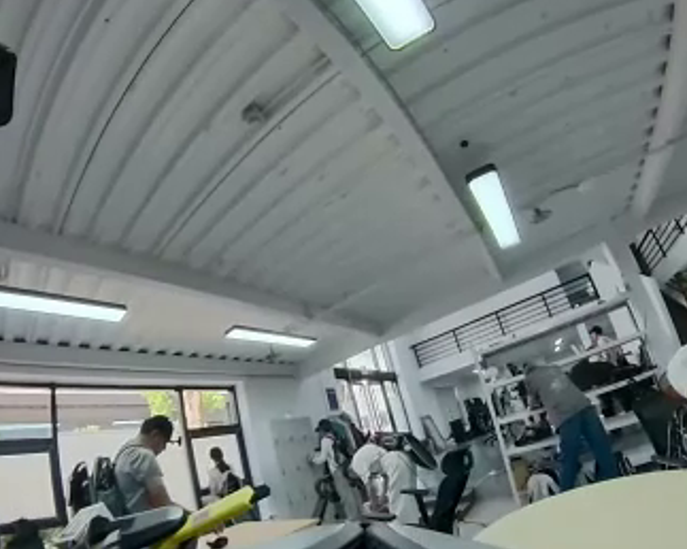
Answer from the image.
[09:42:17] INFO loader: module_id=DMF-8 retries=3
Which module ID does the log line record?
The log line records module ID DMF-8.
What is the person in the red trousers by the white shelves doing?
The trousers of the person by the white shelves are blue, not red, and that person is leaning over toward the shelves.
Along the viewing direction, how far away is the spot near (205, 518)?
Around 0.25 meters.
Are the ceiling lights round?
No, they're long rectangles.
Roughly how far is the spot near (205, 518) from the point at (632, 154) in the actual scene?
Around 3.70 meters.
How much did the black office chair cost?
The photo can't show that.
